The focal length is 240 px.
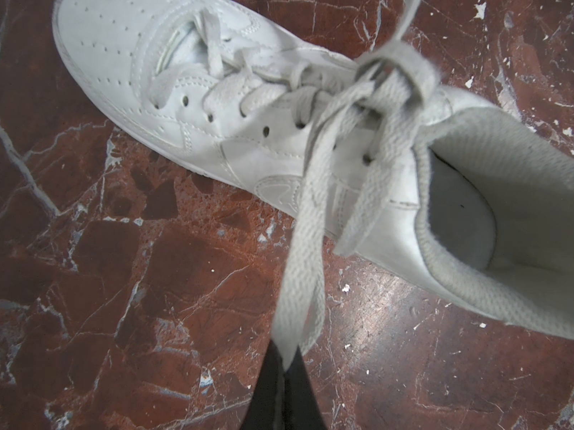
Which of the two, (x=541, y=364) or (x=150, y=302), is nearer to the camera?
(x=150, y=302)

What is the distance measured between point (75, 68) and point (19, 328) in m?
0.177

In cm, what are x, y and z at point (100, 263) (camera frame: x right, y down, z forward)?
(-13.5, 3.3, 17.4)

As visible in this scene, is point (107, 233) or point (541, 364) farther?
point (541, 364)

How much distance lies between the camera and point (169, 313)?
0.179 meters

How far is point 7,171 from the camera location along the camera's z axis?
16.7cm

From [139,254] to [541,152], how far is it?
220 millimetres

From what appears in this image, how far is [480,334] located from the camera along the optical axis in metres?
0.195

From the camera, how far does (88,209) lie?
0.562 feet

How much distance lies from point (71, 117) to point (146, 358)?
17.1cm

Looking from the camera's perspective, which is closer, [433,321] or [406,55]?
[406,55]

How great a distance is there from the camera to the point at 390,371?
191 mm

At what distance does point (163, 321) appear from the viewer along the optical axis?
0.179m

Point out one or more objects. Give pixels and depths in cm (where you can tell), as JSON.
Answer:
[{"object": "lace strand", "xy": [301, 260]}, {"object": "knot", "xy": [385, 71], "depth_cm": 7.0}]

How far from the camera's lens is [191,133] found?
0.112 metres

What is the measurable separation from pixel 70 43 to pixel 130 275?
0.441 feet

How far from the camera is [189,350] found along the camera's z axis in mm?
181

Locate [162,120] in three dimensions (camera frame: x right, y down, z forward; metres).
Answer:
(-0.059, -0.042, 0.114)
